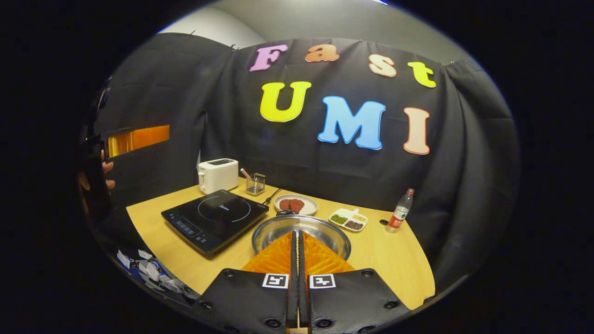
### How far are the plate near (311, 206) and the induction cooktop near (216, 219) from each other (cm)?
44.6 centimeters

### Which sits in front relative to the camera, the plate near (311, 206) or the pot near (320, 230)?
the pot

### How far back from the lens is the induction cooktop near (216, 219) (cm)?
39.1 centimeters

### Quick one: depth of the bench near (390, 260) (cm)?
34.5 centimeters

